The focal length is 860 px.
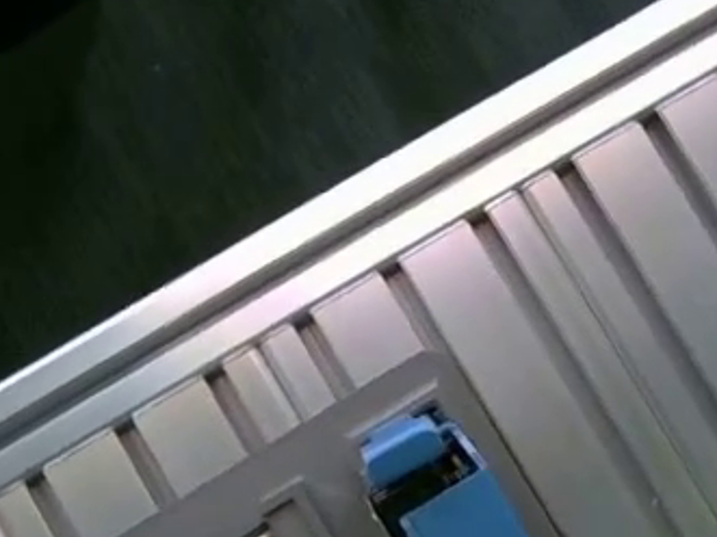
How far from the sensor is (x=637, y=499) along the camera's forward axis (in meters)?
0.32

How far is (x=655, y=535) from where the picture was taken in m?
0.31

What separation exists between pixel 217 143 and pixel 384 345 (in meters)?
0.89

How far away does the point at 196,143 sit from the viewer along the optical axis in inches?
46.37

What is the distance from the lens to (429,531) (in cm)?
16.6

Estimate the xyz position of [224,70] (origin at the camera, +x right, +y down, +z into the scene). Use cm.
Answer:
(-17.7, -26.3, 119.4)

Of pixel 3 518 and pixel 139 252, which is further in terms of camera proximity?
pixel 139 252

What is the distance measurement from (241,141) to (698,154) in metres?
0.90

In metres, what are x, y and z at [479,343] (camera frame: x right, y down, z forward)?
(0.047, 0.029, 0.328)

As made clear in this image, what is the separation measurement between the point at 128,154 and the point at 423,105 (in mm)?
396

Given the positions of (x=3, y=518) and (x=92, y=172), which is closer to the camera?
(x=3, y=518)

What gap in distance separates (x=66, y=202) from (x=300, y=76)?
1.149 feet

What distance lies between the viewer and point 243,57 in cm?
119.6

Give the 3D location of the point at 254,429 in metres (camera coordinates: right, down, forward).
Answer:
(-0.039, 0.062, 0.330)

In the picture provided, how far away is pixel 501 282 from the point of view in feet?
1.09

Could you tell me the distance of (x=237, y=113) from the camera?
118.1 cm

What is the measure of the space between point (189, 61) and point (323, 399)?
954 mm

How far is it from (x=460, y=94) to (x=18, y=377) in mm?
912

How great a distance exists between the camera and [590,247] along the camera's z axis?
1.086 feet

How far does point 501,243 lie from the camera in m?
0.34

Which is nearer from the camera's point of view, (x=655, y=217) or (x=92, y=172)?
(x=655, y=217)
